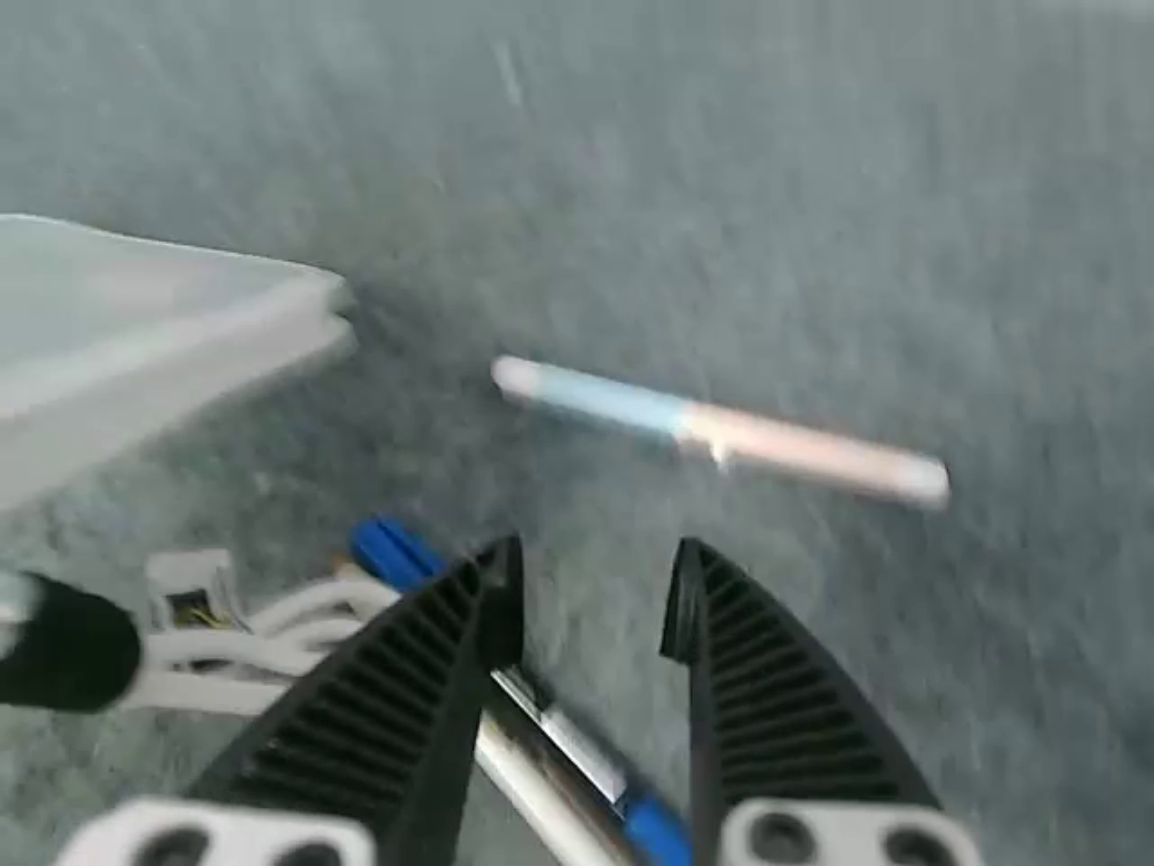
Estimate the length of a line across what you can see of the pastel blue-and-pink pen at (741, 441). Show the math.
Real span ≈ 14.9 cm
Opposite edges: (494, 382), (950, 491)
Span in the image = √((950 - 494)² + (491 - 382)²) = 469 px
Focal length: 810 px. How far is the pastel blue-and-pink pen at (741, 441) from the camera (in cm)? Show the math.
Depth = focal length × real span / span in the image = 810 × 14.9 / 469 = 25.7 cm
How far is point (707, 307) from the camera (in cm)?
28.0
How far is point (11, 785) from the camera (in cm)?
24.2
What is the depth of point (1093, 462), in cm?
25.1
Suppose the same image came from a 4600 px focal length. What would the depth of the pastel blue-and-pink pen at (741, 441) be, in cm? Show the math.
Depth = focal length × real span / span in the image = 4600 × 14.9 / 469 = 146.1 cm
